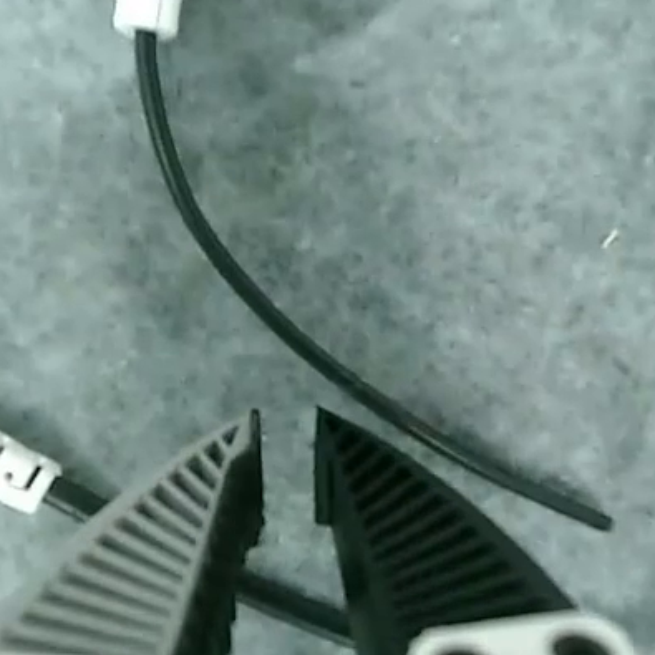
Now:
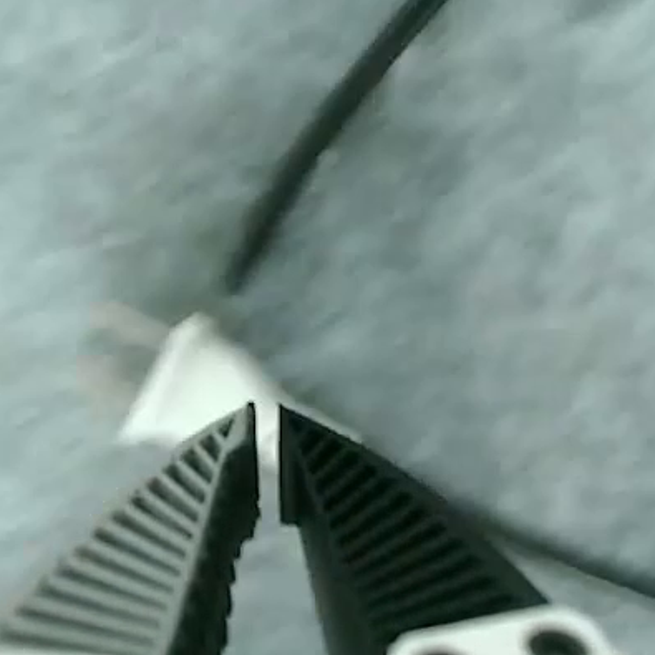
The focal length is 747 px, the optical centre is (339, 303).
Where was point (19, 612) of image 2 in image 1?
on the gripper
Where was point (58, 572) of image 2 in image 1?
on the gripper
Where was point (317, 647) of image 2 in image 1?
out of view
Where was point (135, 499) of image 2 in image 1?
on the gripper
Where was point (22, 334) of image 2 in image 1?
out of view
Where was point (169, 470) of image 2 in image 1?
on the gripper
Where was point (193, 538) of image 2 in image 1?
on the gripper
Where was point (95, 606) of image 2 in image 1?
on the gripper
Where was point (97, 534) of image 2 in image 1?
on the gripper
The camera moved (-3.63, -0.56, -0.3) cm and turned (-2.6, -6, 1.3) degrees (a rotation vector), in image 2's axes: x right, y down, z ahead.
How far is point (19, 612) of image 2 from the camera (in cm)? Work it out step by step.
Match in image 1: it moves with the camera, so can't triangulate
Estimated depth ≈ 8.0 cm
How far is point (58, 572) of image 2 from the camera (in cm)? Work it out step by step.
Match in image 1: it moves with the camera, so can't triangulate
Estimated depth ≈ 8.6 cm
